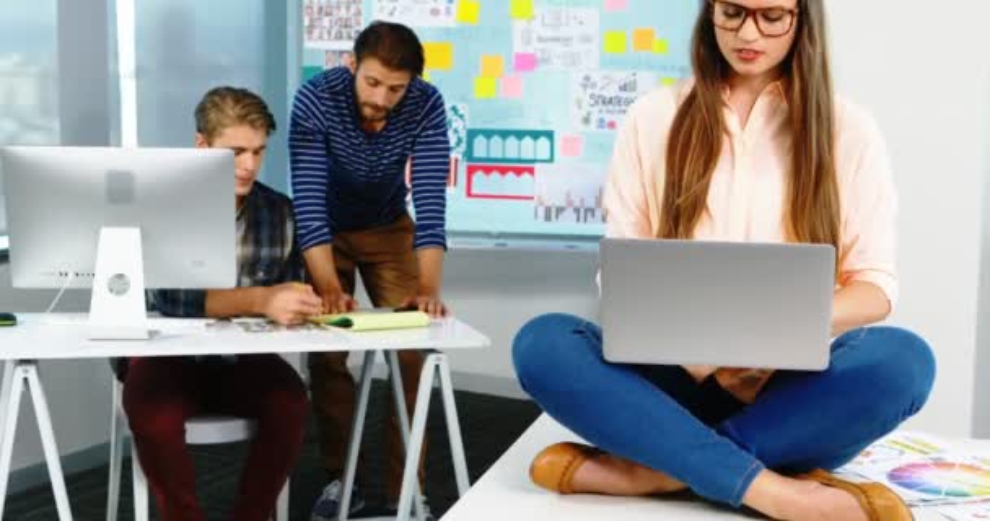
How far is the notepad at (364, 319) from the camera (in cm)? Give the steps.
Opposite edges: (312, 322), (431, 317)
True span ≈ 23.3 cm
Span in the image = √((431 − 312)² + (322 − 317)²) = 119 px
Focal length ≈ 1150 px
Distance = focal length × true span / span in the image = 1150 × 23.3 / 119 = 225.2 cm
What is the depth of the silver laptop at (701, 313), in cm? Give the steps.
Opposite edges: (598, 301), (832, 309)
True span ≈ 27.6 cm
Span in the image = √((832 − 598)² + (309 − 301)²) = 234 px
Distance = focal length × true span / span in the image = 1150 × 27.6 / 234 = 135.6 cm
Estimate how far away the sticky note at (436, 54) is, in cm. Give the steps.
Opposite edges: (425, 56), (453, 56)
True span ≈ 9.6 cm
Span in the image = 453 − 425 = 28 px
Distance = focal length × true span / span in the image = 1150 × 9.6 / 28 = 394.3 cm
